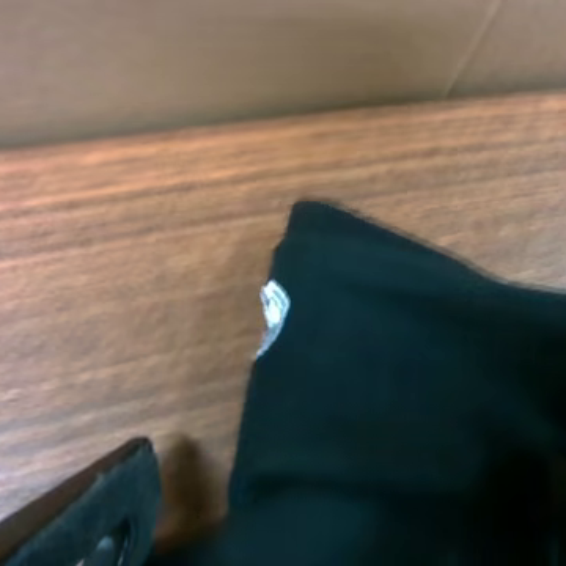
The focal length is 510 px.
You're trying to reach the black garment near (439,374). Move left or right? right
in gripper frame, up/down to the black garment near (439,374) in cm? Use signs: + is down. -0.3
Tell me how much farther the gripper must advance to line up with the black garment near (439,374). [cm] 2.4
